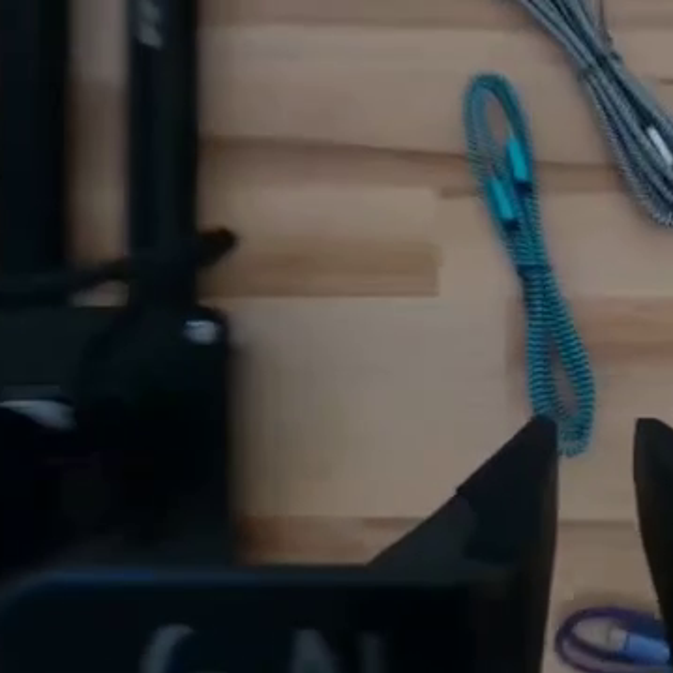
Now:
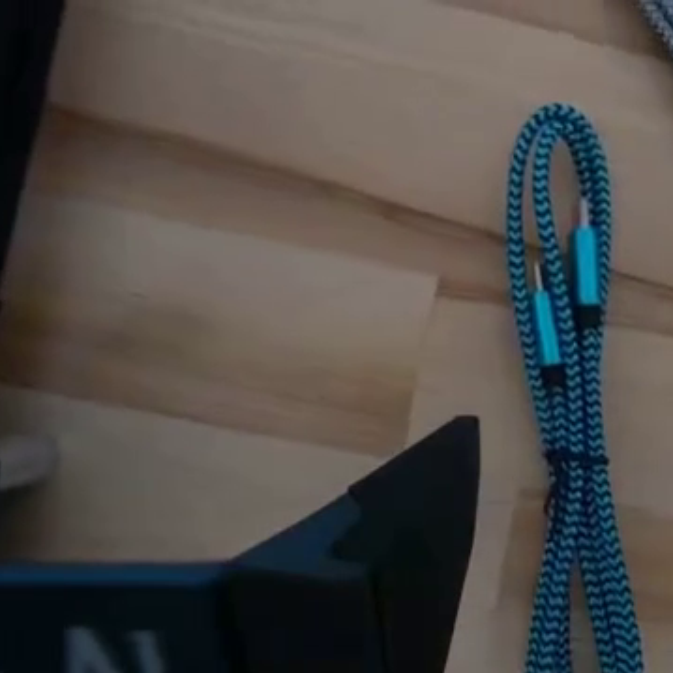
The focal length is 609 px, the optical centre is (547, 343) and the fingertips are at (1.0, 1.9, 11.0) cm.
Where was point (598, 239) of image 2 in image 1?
[523, 145]
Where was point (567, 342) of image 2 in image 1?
[515, 204]
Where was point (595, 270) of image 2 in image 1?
[524, 163]
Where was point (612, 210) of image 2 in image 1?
[529, 127]
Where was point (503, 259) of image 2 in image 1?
[470, 169]
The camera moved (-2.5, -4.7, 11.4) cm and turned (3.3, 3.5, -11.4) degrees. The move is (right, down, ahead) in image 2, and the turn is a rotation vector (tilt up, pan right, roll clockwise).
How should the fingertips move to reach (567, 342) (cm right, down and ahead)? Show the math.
Same point in image 1: (515, 204)
Lens distortion: small
Corrected for the turn = (515, 204) rotated by (-3.3, -3.5, 11.4) degrees = (503, 233)
Parallax in y = 233 - 342 = -109 px
Pixels from centre = 233 - 343 = -110 px
Depth = (focal length × move down - pixels from centre × move ahead) / parallax = (609 × (-4.7) - (-110) × 11.4) / (-109) = (-2862.3 - (-1254)) / (-109) = -1608.3 / (-109) = 14.8 cm
Right of the camera = (x - centre x) × depth / focal length = (567 - 547) × 14.8 / 609 = 0.5 cm
Down from the camera = (y - centre y) × depth / focal length = (342 - 343) × 14.8 / 609 = 0.0 cm
From the fingertips = (right, down, depth) - fingertips = (0.5, 0.0, 14.8) - (1.0, 1.9, 11.0) = (-0.5, -1.9, 3.8) cm
Between the fingers? no
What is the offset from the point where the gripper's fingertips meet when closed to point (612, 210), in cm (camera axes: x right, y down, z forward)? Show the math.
Same point in image 1: (529, 127)
Lens distortion: small
Corrected for the turn = (529, 127) rotated by (-3.3, -3.5, 11.4) degrees = (532, 162)
Parallax in x = 532 - 612 = -80 px
Pixels from centre = 532 - 547 = -15 px
Depth = (focal length × move right - pixels from centre × move ahead) / parallax = (609 × (-2.5) - (-15) × 11.4) / (-80) = (-1522.5 - (-171)) / (-80) = -1351.5 / (-80) = 16.9 cm
Right of the camera = (x - centre x) × depth / focal length = (612 - 547) × 16.9 / 609 = 1.8 cm
Down from the camera = (y - centre y) × depth / focal length = (210 - 343) × 16.9 / 609 = -3.7 cm
From the fingertips = (right, down, depth) - fingertips = (1.8, -3.7, 16.9) - (1.0, 1.9, 11.0) = (0.8, -5.6, 5.9) cm
Between the fingers? no
